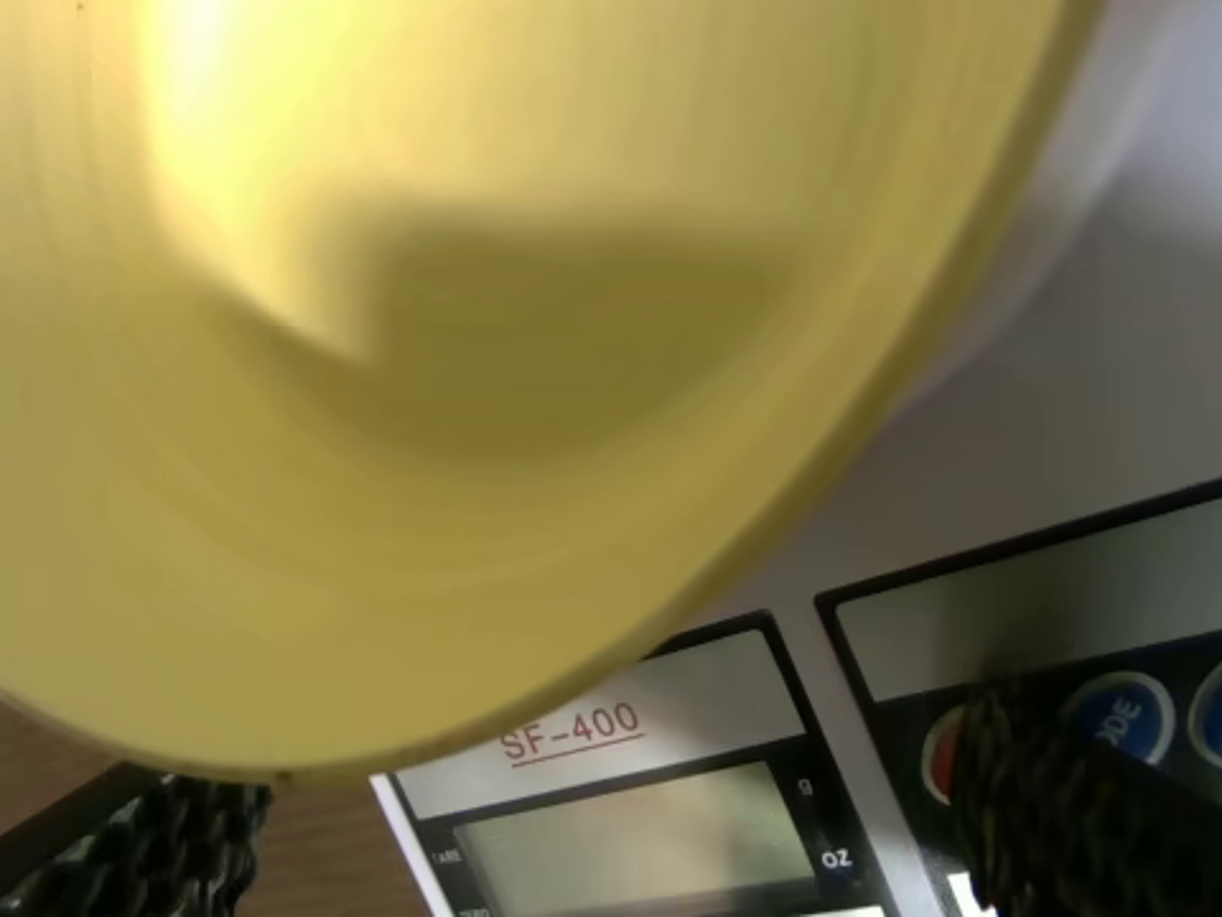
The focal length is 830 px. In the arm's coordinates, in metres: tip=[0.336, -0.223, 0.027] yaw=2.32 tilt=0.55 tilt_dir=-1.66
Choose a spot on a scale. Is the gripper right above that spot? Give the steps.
Scale: pixel (1207, 383)
Spot straight below the gripper: (646, 705)
Offset right in the picture ≈ 0.061 m
Offset up in the picture ≈ 0.043 m
Picture right, in the arm's axes = (cos(yaw), sin(yaw)) = (cos(2.32), sin(2.32)) = (-0.681, 0.732)
Picture up, in the arm's axes = (-sin(yaw), cos(yaw)) = (-0.732, -0.681)
Move = offset right × picture right + offset up × picture up = 0.061 × (-0.681, 0.732) + 0.043 × (-0.732, -0.681) = (-0.073, 0.015) m
Target = tip + move = (0.336, -0.223) + (-0.073, 0.015) = (0.263, -0.208) m
Length of the move = √((-0.073)² + 0.015²) = 0.075 m
Lined up (within 0.02 m)? 0.075 ≥ 0.02, so no
